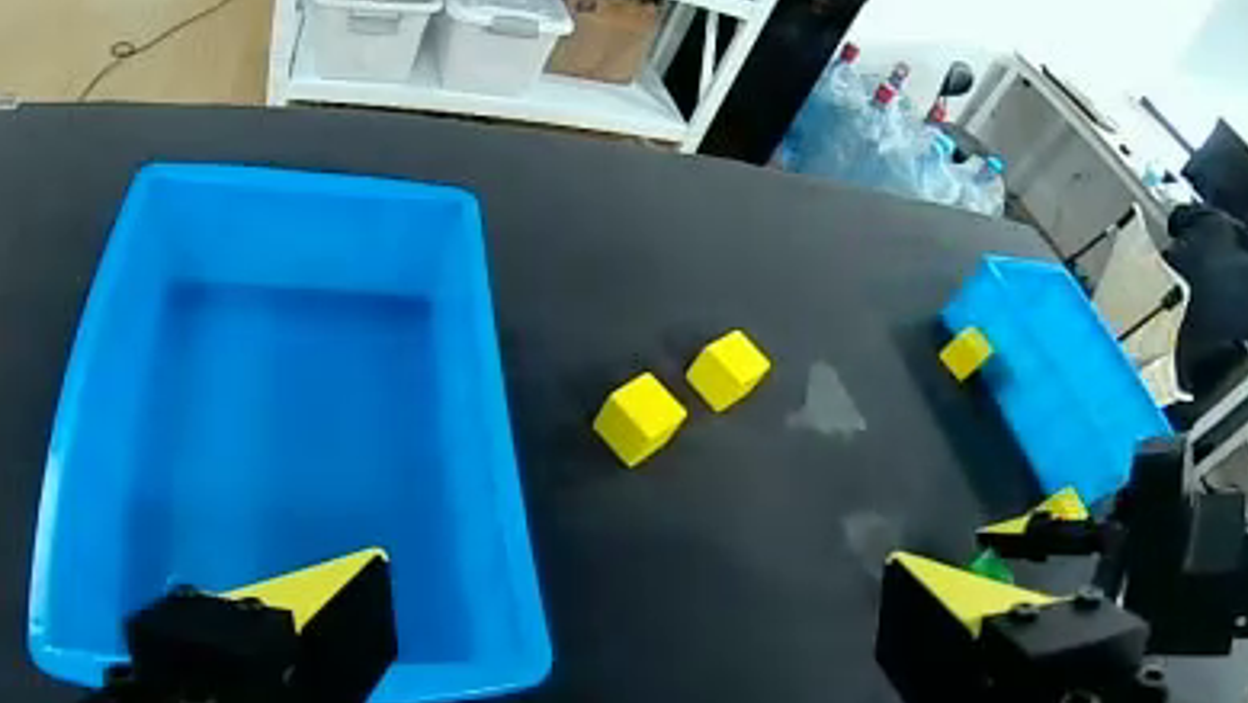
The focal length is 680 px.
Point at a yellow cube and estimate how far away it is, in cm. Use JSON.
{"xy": [643, 415], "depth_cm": 32.9}
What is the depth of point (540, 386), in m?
0.353
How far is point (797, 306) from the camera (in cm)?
48.9
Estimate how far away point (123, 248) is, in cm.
21.8
